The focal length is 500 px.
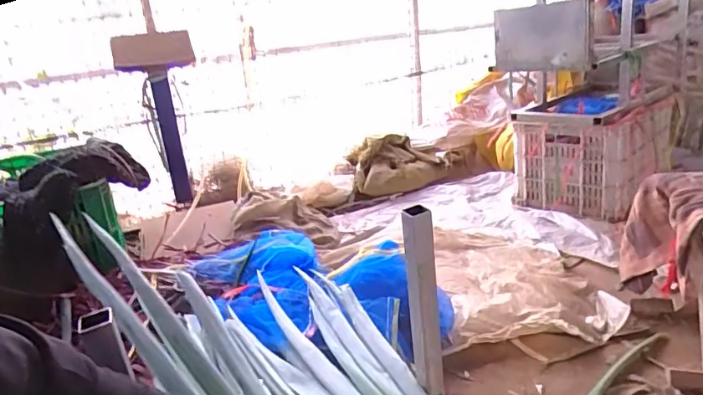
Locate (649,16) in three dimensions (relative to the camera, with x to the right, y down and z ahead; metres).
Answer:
(1.030, -0.625, 1.733)

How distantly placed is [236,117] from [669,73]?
1562mm

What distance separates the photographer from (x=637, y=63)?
1483mm

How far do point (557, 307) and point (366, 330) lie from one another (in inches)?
20.07

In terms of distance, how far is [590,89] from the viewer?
186.8cm

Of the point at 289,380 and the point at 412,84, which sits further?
the point at 412,84

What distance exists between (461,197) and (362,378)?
4.041ft

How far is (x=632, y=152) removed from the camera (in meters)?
1.53

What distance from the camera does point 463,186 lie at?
6.049 ft

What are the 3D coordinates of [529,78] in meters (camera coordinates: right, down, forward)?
(0.607, -0.407, 1.714)

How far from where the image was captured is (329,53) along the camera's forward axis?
1.72 m

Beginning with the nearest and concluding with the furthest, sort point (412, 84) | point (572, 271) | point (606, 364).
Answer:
point (606, 364) → point (572, 271) → point (412, 84)

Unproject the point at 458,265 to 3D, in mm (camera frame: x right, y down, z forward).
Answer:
(296, 189, 1392)

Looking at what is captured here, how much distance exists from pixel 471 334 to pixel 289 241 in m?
0.45

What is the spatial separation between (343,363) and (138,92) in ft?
3.74

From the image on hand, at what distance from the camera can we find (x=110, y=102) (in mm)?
1508

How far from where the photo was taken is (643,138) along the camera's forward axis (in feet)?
5.07

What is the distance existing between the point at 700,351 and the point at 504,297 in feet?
1.25

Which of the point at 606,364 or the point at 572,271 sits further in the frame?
the point at 572,271

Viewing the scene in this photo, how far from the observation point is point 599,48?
158.3cm

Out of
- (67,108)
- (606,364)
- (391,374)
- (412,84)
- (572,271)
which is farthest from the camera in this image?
(412,84)

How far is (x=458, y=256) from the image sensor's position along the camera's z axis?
142.1cm

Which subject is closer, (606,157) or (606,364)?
(606,364)
